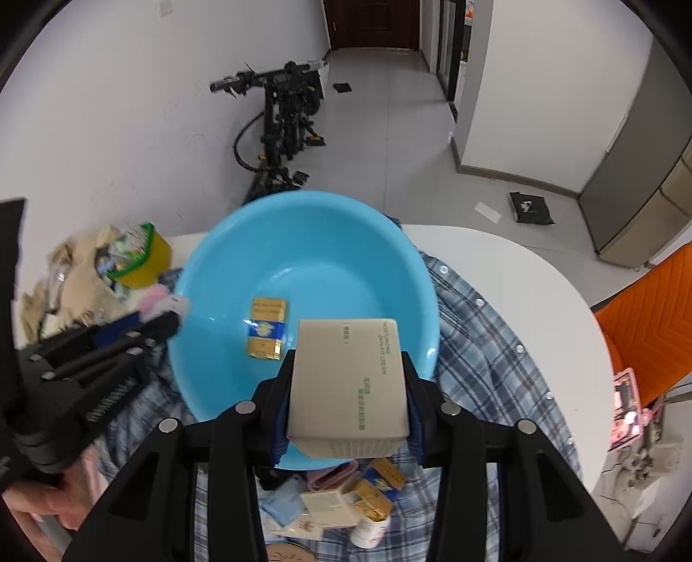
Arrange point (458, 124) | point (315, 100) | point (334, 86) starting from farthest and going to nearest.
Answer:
point (334, 86) > point (315, 100) > point (458, 124)

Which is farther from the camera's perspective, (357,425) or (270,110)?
(270,110)

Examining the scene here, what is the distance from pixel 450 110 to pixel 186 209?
207.2 centimetres

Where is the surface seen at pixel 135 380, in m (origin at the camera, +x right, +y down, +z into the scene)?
(-0.093, 0.040, 0.085)

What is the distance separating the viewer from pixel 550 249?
1.16 metres

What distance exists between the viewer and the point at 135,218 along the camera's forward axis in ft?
2.21

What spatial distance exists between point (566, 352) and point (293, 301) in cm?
45.7

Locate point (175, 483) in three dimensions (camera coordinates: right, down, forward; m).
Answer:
(-0.044, 0.051, 0.045)

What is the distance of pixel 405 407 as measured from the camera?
8.3cm

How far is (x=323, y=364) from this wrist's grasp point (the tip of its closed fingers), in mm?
35

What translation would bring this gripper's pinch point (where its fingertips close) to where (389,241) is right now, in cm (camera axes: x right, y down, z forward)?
(4.5, -8.7, 14.0)

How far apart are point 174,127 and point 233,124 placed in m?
0.47

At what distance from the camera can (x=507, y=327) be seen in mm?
350

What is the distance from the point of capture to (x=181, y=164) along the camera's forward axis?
33.48 inches

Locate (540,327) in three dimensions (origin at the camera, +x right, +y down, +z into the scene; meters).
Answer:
(0.319, 0.061, 0.344)

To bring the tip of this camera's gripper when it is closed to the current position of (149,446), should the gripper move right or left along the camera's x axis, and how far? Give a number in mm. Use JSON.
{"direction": "left", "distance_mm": 58}

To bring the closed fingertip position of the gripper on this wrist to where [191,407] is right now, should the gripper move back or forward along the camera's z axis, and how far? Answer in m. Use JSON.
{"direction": "forward", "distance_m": 0.112}

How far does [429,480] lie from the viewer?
27.5 cm

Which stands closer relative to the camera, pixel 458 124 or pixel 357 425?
pixel 357 425

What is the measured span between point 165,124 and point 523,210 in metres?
1.79

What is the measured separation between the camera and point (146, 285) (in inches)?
17.11

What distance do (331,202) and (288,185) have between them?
83.8 cm

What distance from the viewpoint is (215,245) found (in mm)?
300

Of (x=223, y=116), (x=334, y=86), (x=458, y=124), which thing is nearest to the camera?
(x=223, y=116)

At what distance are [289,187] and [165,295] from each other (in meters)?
0.97

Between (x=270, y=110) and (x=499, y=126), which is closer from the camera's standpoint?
(x=270, y=110)

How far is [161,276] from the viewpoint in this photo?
0.40 meters
